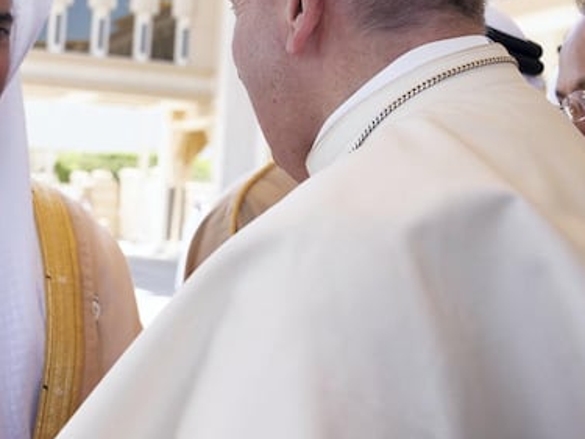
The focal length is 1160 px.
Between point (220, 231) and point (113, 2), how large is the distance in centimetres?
2005

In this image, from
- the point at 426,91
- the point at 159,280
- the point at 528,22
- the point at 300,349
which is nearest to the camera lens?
the point at 300,349

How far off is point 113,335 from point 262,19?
1.01m

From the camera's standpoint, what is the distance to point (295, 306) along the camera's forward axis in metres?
0.87

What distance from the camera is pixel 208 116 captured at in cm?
2357

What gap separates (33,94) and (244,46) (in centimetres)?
2521

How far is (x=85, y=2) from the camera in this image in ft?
72.5

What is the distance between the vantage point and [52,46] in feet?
71.1

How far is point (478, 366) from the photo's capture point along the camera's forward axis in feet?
2.95

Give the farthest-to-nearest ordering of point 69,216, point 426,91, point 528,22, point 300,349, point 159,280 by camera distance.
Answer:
point 159,280 → point 528,22 → point 69,216 → point 426,91 → point 300,349

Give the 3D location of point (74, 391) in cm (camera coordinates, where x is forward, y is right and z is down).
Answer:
(190, -36, 29)

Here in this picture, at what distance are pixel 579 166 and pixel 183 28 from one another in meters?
22.2

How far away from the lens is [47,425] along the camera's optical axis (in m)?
1.87

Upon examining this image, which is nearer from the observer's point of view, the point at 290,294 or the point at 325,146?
the point at 290,294

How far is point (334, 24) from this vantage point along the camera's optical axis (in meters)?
1.12

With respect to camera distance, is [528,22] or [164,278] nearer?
[528,22]

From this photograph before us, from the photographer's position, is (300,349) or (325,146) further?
(325,146)

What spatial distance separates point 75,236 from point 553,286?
1328 mm

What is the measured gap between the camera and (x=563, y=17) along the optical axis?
39.3ft

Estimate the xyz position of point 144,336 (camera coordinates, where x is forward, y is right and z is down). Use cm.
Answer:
(94, -12, 10)

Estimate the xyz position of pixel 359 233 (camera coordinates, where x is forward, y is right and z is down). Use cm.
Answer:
(90, 5, 1)

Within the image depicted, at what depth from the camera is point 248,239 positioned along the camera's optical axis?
0.92 meters

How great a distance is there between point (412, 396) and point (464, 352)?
0.19 feet
